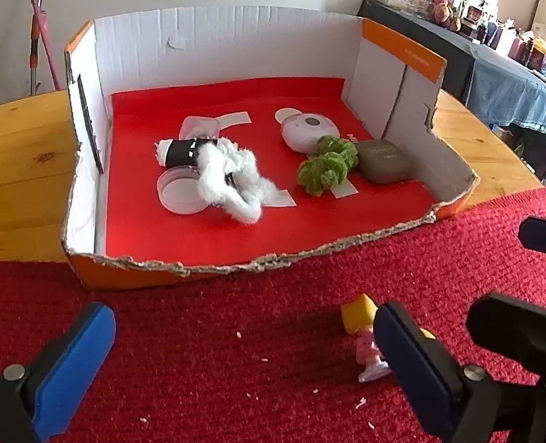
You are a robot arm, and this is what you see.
depth at point (67,280) (centimetres): 16.1
depth reading for point (292,70) (centimetres): 31.7
camera depth of point (266,208) (centimetres): 22.6
